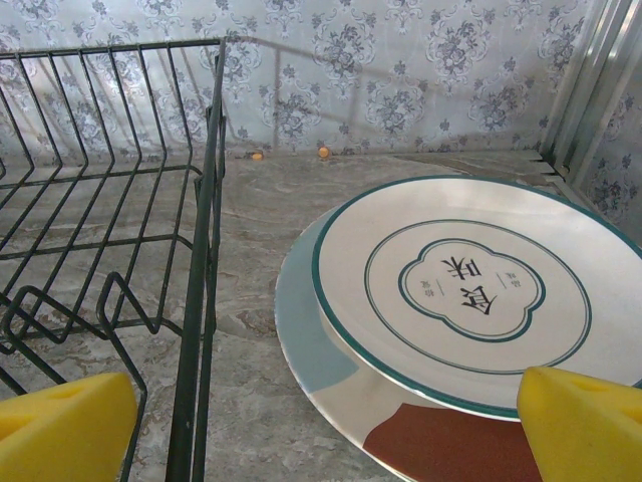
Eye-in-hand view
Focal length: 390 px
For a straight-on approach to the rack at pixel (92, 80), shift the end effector 0.241 meters to the left and 0.051 meters up.
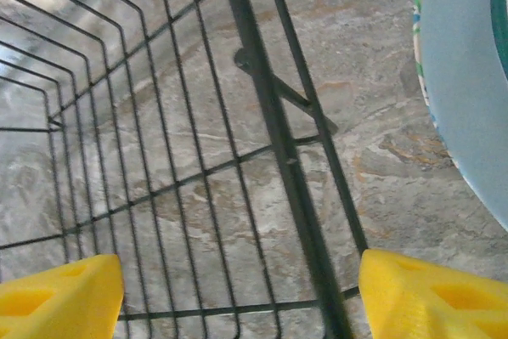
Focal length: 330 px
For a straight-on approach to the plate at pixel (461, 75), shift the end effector 0.089 meters to the right and 0.040 meters up.
